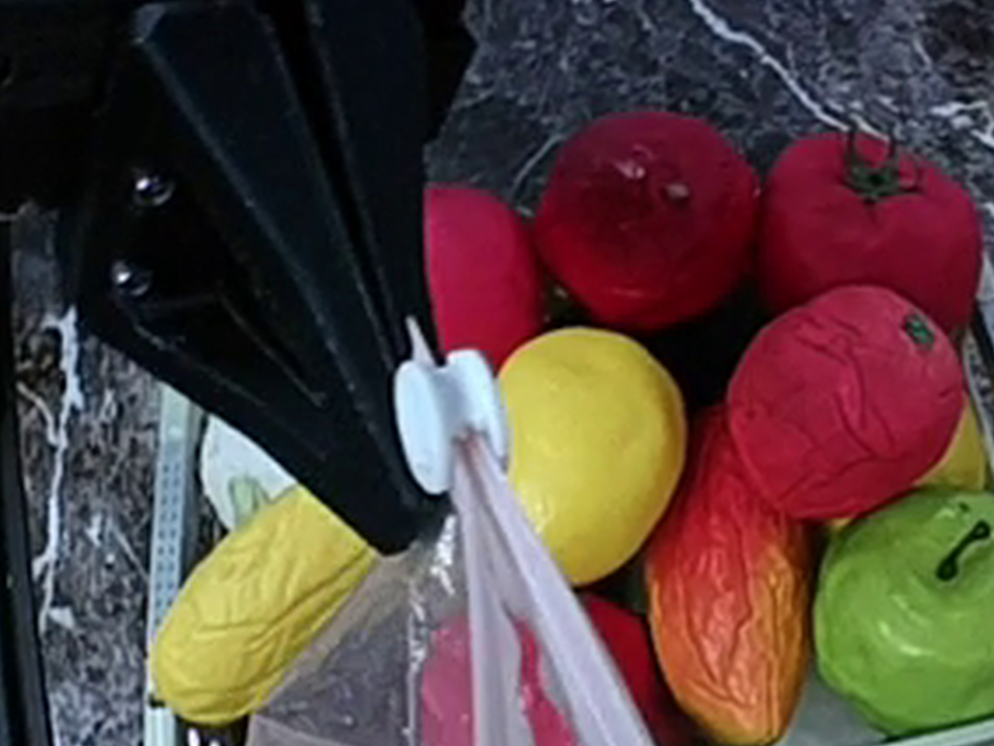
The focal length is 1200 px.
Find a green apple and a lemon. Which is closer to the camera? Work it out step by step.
Green apple: at (943, 604), depth ≈ 30.9 cm
Lemon: at (593, 411), depth ≈ 34.0 cm
Depths: 30.9 < 34.0
Closer to the camera: green apple
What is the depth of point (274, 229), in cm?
15.8
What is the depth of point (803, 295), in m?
0.366
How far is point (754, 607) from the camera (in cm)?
33.4
